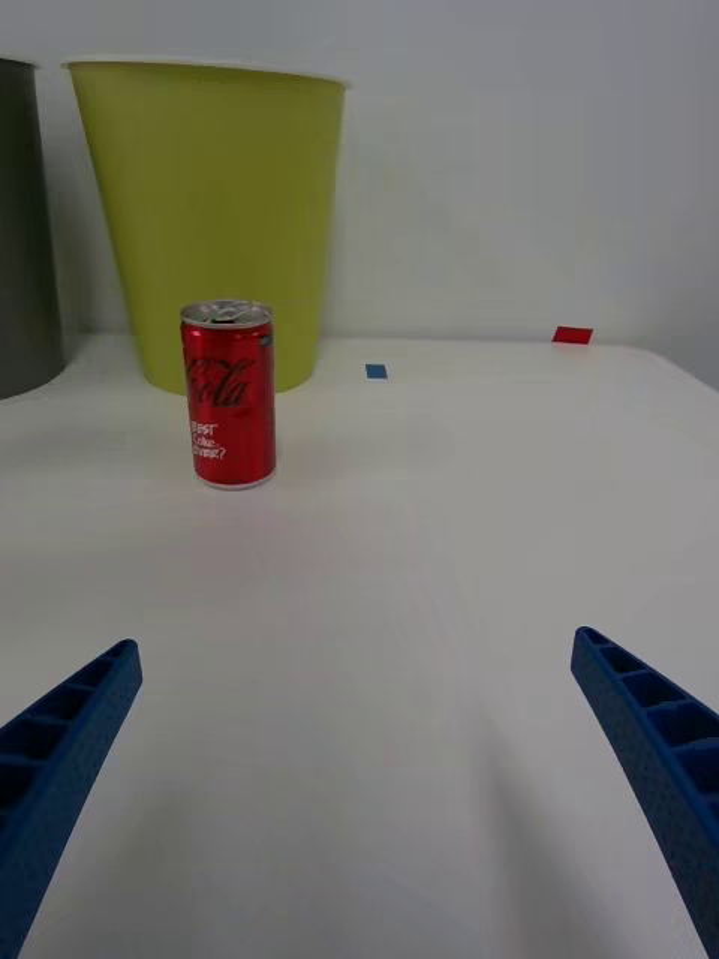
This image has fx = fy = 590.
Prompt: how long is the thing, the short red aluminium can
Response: 4.3 inches

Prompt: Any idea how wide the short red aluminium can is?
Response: 2.0 inches

